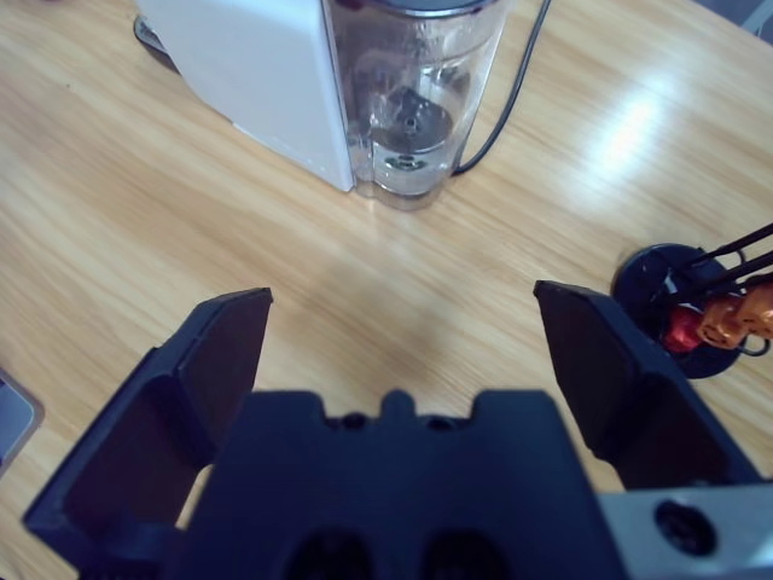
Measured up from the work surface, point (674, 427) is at twenty-one centimetres.
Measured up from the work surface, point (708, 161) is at zero centimetres.
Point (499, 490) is twenty-three centimetres above the work surface.
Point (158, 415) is twenty centimetres above the work surface.
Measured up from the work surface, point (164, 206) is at zero centimetres.
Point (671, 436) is twenty-one centimetres above the work surface.
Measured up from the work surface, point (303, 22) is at fifteen centimetres.
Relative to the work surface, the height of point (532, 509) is twenty-three centimetres.
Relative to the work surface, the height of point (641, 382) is twenty-one centimetres.
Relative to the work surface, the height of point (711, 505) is twenty-three centimetres.
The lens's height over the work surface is twenty-eight centimetres.
